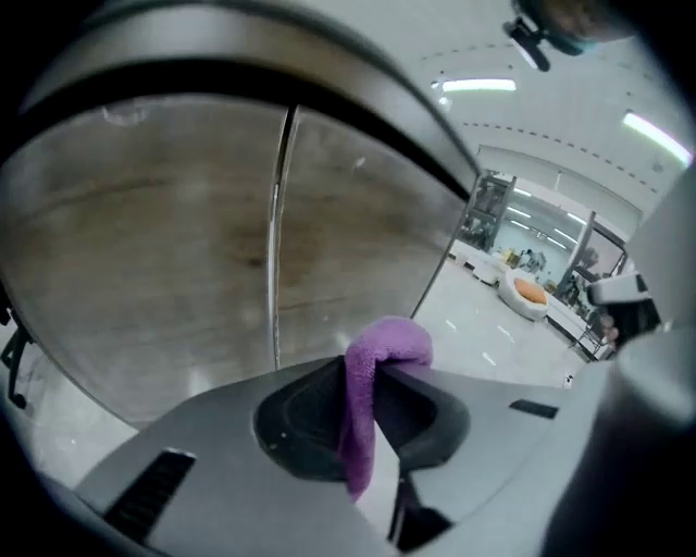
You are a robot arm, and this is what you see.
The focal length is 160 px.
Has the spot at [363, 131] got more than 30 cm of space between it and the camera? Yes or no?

no

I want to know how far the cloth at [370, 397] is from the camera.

8.6 cm

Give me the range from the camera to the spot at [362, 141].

13.2 cm

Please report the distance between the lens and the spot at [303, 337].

24.1 cm

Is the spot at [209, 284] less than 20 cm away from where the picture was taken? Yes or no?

yes

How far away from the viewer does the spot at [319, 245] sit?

17.2 cm

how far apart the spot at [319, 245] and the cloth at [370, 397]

14.5 cm

